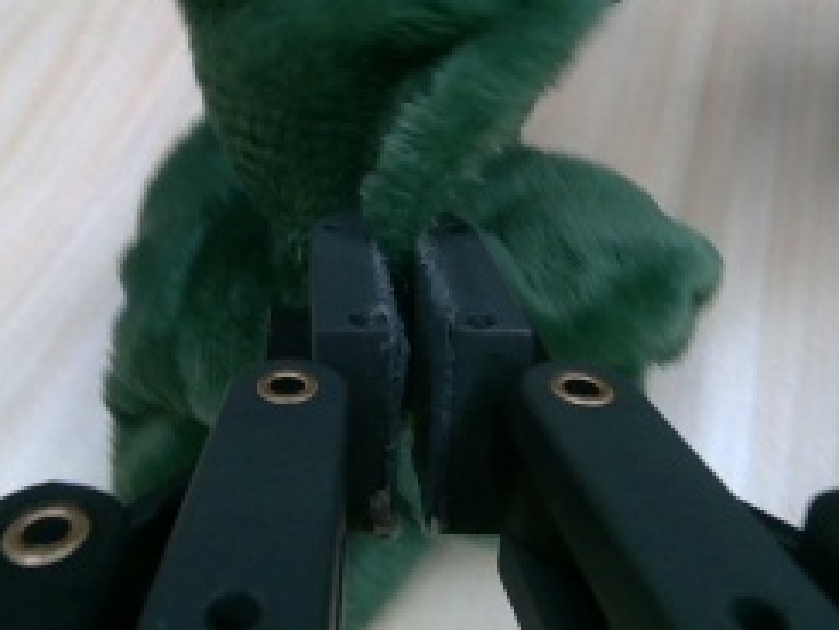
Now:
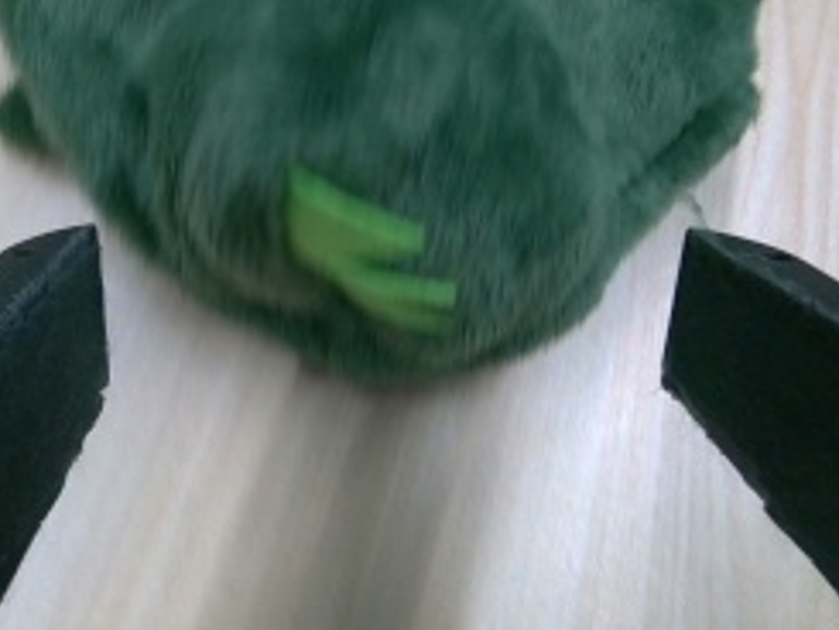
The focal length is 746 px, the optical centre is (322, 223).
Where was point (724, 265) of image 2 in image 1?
on the gripper
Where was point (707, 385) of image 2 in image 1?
on the gripper
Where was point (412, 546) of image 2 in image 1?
out of view
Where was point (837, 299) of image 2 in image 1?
on the gripper
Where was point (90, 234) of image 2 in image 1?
on the gripper
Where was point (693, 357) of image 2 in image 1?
on the gripper
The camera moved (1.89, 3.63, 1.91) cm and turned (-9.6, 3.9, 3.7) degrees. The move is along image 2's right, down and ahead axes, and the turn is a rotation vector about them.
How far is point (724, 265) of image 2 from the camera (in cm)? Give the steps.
Match in image 1: it moves with the camera, so can't triangulate
Estimated depth ≈ 8.7 cm
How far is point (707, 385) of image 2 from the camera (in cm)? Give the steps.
Match in image 1: it moves with the camera, so can't triangulate
Estimated depth ≈ 9.0 cm
